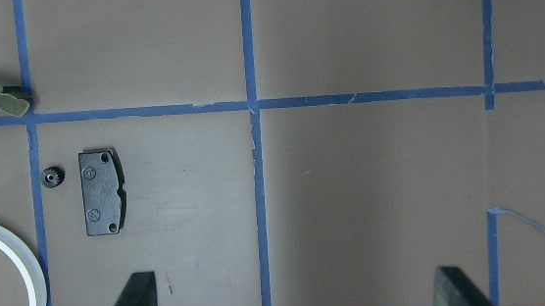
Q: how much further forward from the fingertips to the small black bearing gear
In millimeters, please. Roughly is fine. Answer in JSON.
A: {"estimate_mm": 314}
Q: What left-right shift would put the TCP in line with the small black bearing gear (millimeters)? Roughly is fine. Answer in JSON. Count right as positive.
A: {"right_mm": -230}
